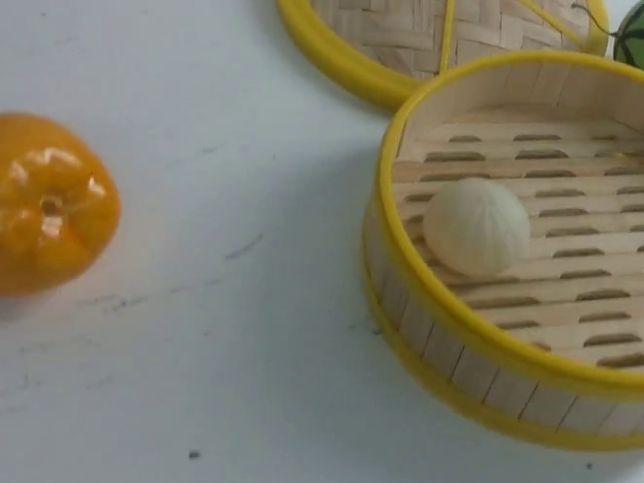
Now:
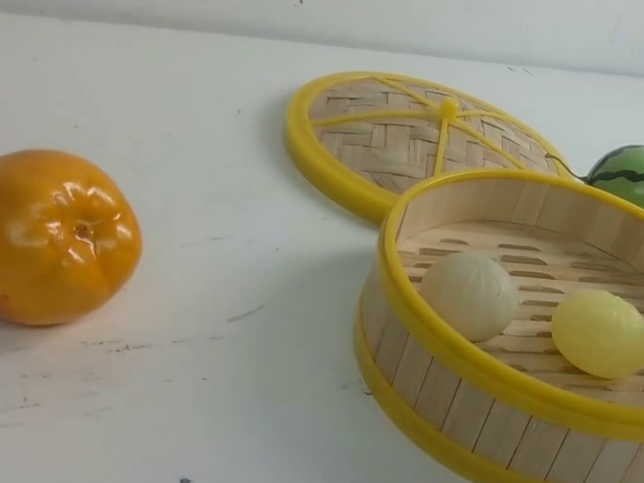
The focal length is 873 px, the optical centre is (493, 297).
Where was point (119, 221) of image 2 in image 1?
[91, 181]
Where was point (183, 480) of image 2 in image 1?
[191, 453]
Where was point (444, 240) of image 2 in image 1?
[454, 139]
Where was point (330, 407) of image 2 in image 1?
[337, 353]
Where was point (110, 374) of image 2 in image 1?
[108, 340]
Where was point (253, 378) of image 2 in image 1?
[255, 328]
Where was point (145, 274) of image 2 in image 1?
[135, 208]
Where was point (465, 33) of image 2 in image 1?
out of view
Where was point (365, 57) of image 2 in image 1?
out of view
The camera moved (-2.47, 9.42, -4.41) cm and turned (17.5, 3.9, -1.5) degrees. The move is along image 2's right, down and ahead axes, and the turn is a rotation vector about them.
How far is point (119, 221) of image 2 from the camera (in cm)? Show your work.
Same point in image 1: (91, 181)
Lens distortion: small
Without the rotation = (91, 181) rotated by (-17.5, -3.9, 1.5) degrees = (14, 439)
Parallax in y = 439 − 221 = 218 px
Pixels from centre = 439 − 297 = 142 px
Depth = (focal length × move down − pixels from centre × move ahead) / parallax = (873 × 9.42 − 142 × (-4.41)) / 218 = (8223.66 − (-626.22)) / 218 = 8849.88 / 218 = 40.6 cm
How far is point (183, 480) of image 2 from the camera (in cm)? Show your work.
Same point in image 1: (191, 453)
Lens distortion: small
Without the rotation = (191, 453) rotated by (-17.5, -3.9, 1.5) degrees = (76, 753)
Parallax in y = 753 − 480 = 273 px
Pixels from centre = 753 − 297 = 456 px
Depth = (focal length × move down − pixels from centre × move ahead) / parallax = (873 × 9.42 − 456 × (-4.41)) / 273 = (8223.66 − (-2010.96)) / 273 = 10234.62 / 273 = 37.5 cm
